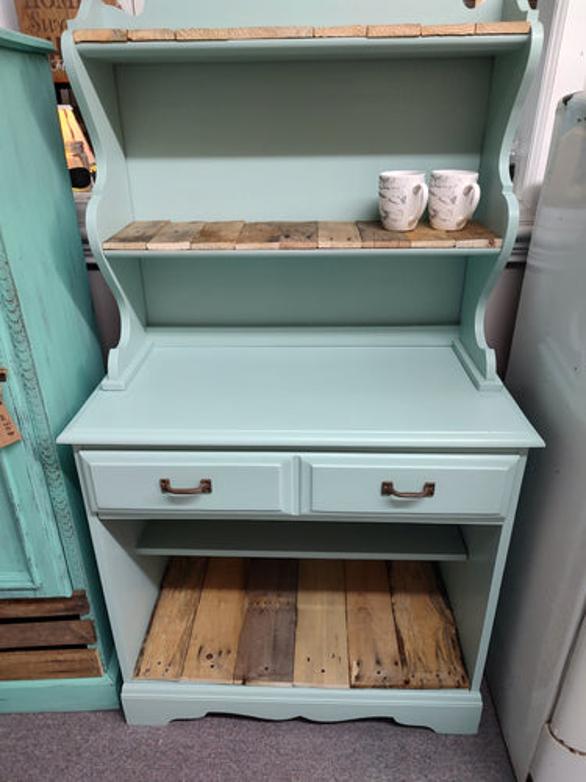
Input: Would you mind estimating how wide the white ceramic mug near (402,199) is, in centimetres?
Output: 11
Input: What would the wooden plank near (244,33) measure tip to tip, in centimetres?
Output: 23
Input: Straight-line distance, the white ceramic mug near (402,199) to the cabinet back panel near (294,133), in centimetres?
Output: 29
